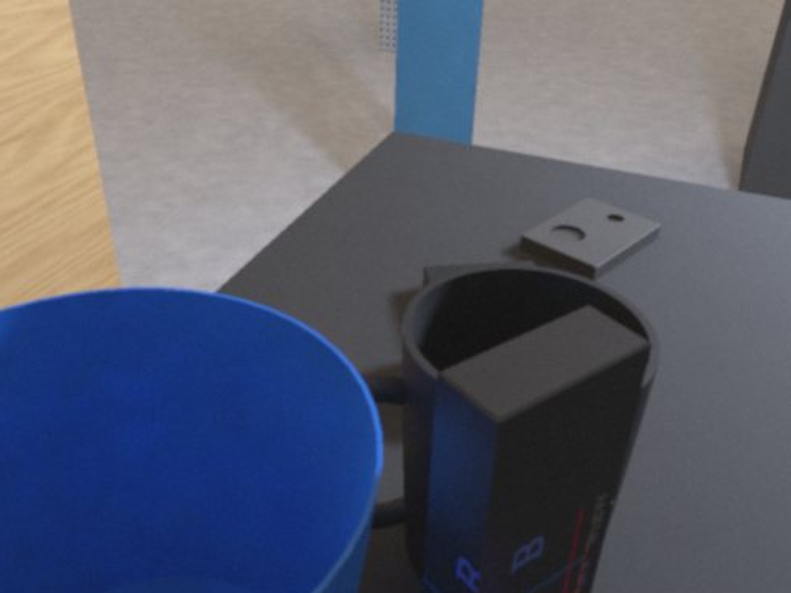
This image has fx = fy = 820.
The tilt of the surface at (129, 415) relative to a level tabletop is 82°.
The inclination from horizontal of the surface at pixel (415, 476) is 87°.
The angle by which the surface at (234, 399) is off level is 82°.
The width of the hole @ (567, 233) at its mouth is 2.4 centimetres.
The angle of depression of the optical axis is 33°.
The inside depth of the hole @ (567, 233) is 0.3 centimetres.
